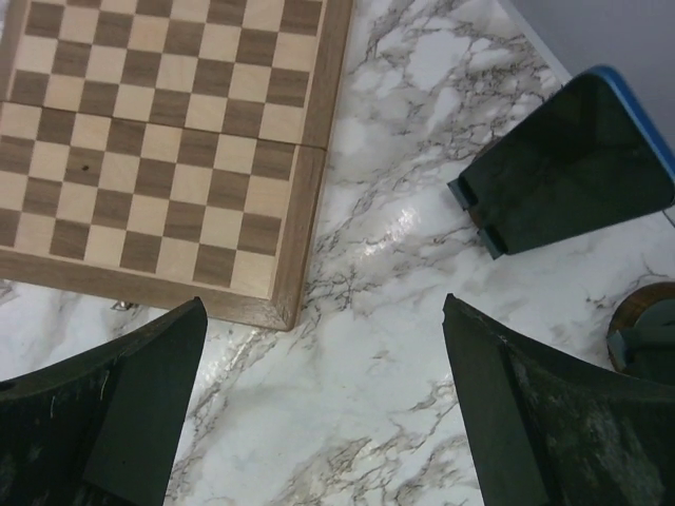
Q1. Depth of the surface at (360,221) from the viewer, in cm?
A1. 34.1 cm or so.

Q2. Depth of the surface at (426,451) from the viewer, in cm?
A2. 32.7 cm or so.

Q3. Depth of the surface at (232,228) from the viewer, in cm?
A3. 32.2 cm or so.

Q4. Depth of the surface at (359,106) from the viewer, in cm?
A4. 34.6 cm or so.

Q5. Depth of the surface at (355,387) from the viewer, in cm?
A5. 33.3 cm or so.

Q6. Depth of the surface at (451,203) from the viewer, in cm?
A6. 33.7 cm or so.

